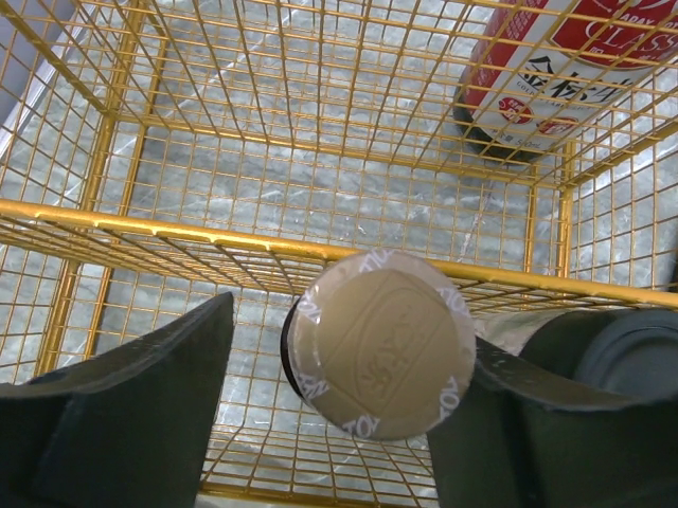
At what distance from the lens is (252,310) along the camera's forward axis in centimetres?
24.5

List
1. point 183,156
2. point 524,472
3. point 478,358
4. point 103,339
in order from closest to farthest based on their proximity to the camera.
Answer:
point 524,472 < point 478,358 < point 103,339 < point 183,156

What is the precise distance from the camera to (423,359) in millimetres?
61

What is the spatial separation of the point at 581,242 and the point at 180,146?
0.854ft

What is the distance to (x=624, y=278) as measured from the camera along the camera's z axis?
260 millimetres

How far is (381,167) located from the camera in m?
0.263

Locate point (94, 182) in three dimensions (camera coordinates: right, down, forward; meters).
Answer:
(-0.129, -0.039, 0.218)

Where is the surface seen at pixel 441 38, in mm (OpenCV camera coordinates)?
(69, -146, 275)

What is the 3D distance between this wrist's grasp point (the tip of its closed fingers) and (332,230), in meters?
0.111

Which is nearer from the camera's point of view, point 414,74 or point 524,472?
point 524,472

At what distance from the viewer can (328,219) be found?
256 mm

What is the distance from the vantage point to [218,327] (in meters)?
0.134

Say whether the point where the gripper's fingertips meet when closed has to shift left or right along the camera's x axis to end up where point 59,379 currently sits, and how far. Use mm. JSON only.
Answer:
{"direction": "left", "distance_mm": 46}

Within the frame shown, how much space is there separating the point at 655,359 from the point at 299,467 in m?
0.192

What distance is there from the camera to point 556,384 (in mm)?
74

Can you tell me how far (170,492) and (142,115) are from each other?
0.219 m

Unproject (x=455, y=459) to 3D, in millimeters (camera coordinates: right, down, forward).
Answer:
(27, 47, 95)

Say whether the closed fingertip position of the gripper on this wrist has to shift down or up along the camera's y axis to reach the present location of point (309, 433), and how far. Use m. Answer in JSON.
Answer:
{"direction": "down", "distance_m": 0.084}

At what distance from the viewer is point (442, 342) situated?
61 mm

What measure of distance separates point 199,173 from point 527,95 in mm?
186

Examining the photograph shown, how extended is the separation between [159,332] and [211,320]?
2.1cm

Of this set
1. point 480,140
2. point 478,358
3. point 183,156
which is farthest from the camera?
point 183,156

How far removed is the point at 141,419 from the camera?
0.083 meters

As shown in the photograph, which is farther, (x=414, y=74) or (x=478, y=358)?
(x=414, y=74)

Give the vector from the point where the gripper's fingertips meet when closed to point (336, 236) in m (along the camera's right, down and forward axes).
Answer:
(0.005, -0.030, 0.105)

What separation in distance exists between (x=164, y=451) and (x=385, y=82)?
0.809 feet
